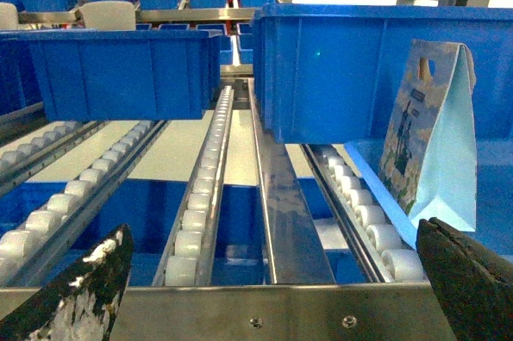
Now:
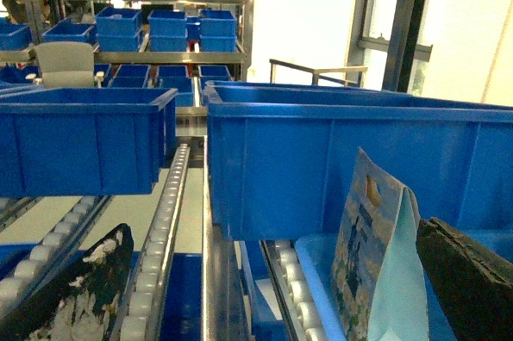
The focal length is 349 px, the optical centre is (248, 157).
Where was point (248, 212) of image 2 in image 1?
[299, 115]
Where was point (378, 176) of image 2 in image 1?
[432, 50]
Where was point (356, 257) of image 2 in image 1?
[406, 136]
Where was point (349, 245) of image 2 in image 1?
[399, 131]
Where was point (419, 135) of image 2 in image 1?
[474, 38]
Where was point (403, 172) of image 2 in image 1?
hidden
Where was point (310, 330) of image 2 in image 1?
[360, 207]
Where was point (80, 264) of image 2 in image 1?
on the gripper
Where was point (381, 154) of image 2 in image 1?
hidden
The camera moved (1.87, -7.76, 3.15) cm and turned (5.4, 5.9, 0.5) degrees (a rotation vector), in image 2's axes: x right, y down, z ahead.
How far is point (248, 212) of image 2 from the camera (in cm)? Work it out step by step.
Same point in image 1: (299, 115)
Lens distortion: small
With the camera's turn undone = (299, 115) rotated by (-5.4, -5.9, -0.5) degrees = (262, 148)
Parallax in y = 148 - 212 = -64 px
Pixels from centre = 148 - 157 = -9 px
Depth = (focal length · move down - pixels from centre · move ahead) / parallax = (349 · (-7.76) - (-9) · 3.15) / (-64) = (-2708.24 - (-28.35)) / (-64) = -2679.89 / (-64) = 41.9 cm
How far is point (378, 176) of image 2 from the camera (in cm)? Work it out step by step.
Same point in image 1: (432, 50)
Lens distortion: small
With the camera's turn undone = (432, 50) rotated by (-5.4, -5.9, -0.5) degrees = (384, 88)
Parallax in y = 88 - 176 = -88 px
Pixels from centre = 88 - 157 = -69 px
Depth = (focal length · move down - pixels from centre · move ahead) / parallax = (349 · (-7.76) - (-69) · 3.15) / (-88) = (-2708.24 - (-217.35)) / (-88) = -2490.89 / (-88) = 28.3 cm
